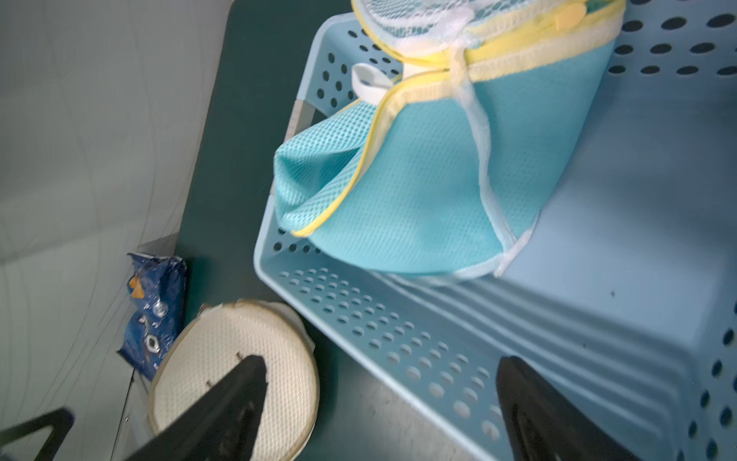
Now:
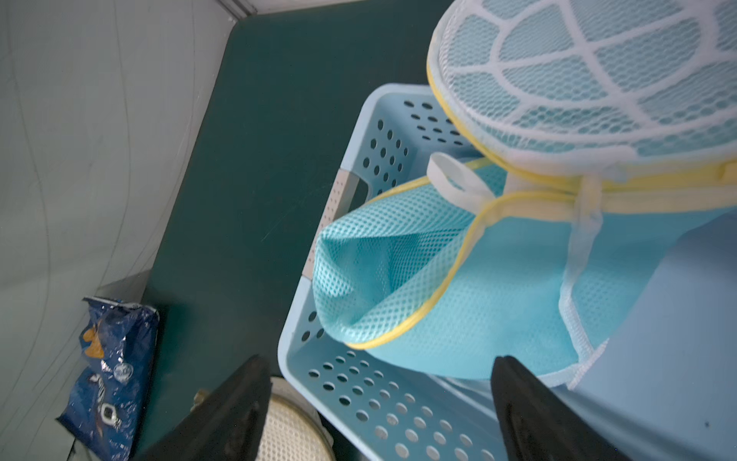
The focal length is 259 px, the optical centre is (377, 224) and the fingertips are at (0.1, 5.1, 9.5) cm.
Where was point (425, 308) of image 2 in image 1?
[349, 188]
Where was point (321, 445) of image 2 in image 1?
[300, 343]
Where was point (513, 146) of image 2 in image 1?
[402, 37]
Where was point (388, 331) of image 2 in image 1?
[321, 211]
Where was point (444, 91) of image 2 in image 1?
[360, 7]
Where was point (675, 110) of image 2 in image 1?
out of view
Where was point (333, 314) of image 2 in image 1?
[285, 211]
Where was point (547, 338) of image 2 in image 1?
[475, 232]
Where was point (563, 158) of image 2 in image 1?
[430, 35]
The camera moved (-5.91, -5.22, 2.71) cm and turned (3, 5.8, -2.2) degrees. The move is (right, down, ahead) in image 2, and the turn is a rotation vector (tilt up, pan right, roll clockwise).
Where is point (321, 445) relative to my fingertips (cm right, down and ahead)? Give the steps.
Same point in image 1: (300, 343)
Lens distortion: small
Without the rotation = (300, 343) rotated by (-3, -5.8, 2.2) degrees = (263, 361)
Shift in y = 361 - 445 = -84 px
Pixels from centre = 361 - 224 = 137 px
Depth = (focal length · move down - pixels from centre · move ahead) / shift = (259 · (-5.22) - 137 · 2.71) / (-84) = (-1351.98 - 371.27) / (-84) = -1723.25 / (-84) = 20.5 cm
Right of the camera ≈ -4.5 cm
Down from the camera ≈ 16.4 cm
Offset = (right, down, depth) - fingertips = (-4.5, 16.4, 20.5) - (0.1, 5.1, 9.5) = (-4.6, 11.3, 11.0) cm
Between the fingers? no
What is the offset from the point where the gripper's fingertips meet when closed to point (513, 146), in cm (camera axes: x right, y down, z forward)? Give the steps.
Same point in image 1: (402, 37)
Lens distortion: small
Without the rotation = (402, 37) rotated by (-3, -5.8, 2.2) degrees = (382, 58)
Shift in x = 382 - 513 = -131 px
Pixels from centre = 382 - 377 = 5 px
Depth = (focal length · move right - pixels from centre · move ahead) / shift = (259 · (-5.91) - 5 · 2.71) / (-131) = (-1530.69 - 13.55) / (-131) = -1544.24 / (-131) = 11.8 cm
Right of the camera ≈ 6.2 cm
Down from the camera ≈ -3.3 cm
Offset = (right, down, depth) - fingertips = (6.2, -3.3, 11.8) - (0.1, 5.1, 9.5) = (6.1, -8.4, 2.3) cm
Between the fingers? no
